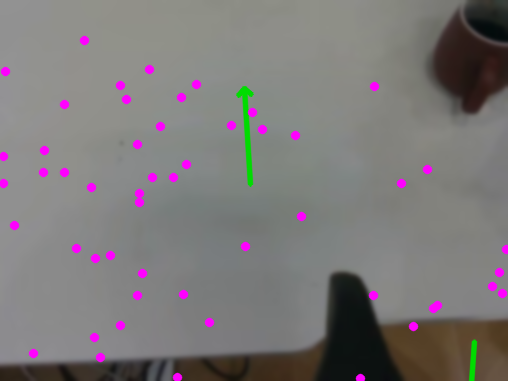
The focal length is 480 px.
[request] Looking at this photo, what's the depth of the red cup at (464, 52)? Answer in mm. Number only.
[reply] 518
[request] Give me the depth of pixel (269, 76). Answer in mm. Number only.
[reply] 588
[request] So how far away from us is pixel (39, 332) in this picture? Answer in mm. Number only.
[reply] 464
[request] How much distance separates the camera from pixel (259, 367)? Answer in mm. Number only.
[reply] 1425
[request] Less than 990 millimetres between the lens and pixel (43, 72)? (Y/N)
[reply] Y
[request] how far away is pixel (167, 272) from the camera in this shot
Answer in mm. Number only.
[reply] 487
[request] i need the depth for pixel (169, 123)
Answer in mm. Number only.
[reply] 562
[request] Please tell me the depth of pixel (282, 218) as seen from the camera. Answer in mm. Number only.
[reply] 509
